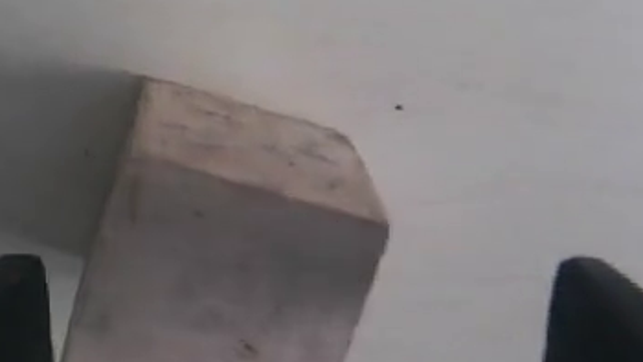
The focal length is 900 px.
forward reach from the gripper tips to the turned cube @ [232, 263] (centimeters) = 0.6
